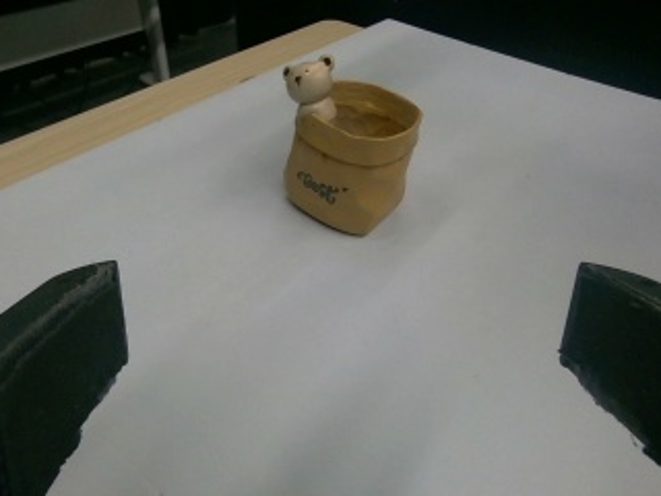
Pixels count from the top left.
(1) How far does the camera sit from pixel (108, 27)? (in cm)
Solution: approximately 157.0 cm
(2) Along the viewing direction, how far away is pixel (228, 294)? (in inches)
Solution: approximately 10.4 in
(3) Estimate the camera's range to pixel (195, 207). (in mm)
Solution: approximately 318 mm
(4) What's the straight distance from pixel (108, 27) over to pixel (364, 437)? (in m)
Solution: approximately 1.817 m
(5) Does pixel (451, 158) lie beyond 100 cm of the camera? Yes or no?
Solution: no
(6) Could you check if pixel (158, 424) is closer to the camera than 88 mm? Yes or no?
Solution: no
